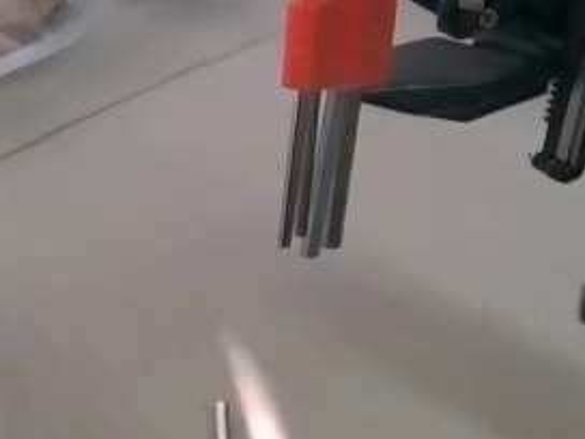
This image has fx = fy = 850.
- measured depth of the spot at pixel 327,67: 6.0 in.
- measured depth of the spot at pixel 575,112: 9.1 in.
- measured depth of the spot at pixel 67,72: 18.1 in.
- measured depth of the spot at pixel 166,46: 20.8 in.
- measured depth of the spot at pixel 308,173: 7.0 in.
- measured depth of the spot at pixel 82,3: 18.3 in.
